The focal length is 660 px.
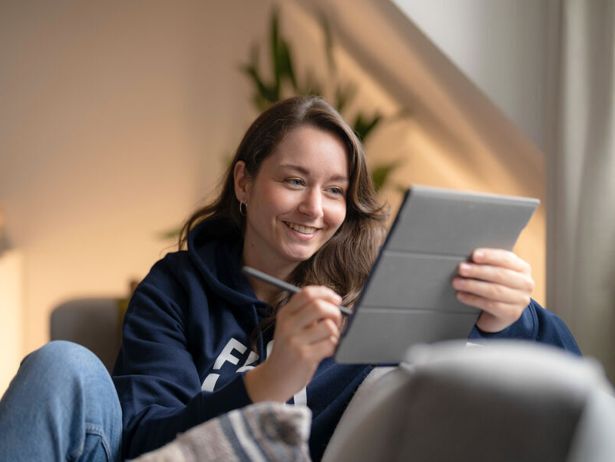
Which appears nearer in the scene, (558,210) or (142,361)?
(142,361)

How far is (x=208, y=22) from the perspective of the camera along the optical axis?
2668 millimetres

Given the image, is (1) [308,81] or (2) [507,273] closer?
(2) [507,273]

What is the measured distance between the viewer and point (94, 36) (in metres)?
2.64

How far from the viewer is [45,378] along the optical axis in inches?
33.1

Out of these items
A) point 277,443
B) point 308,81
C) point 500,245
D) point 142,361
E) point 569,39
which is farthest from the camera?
point 308,81

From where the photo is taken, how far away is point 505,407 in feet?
1.84

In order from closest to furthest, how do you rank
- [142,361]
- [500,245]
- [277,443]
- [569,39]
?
[277,443], [500,245], [142,361], [569,39]

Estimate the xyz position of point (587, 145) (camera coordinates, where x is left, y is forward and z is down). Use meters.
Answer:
(-0.61, 1.45, -0.19)

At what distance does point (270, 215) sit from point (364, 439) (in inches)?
25.9

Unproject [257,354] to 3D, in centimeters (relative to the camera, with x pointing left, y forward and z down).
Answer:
(9, 123, 23)

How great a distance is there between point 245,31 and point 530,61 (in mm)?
1390

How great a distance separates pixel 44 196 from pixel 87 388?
6.46ft

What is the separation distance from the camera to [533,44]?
1608mm

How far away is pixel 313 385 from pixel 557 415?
67cm

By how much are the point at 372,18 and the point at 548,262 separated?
0.98 m

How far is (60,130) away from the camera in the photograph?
8.64 ft

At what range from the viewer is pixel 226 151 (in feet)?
8.83

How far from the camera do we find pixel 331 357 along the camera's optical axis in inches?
48.8

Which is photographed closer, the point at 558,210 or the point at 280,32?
the point at 558,210

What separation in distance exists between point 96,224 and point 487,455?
7.64 ft

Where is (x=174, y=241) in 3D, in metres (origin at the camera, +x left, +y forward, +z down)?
(0.54, 2.65, 0.04)

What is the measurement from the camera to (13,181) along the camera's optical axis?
262 centimetres
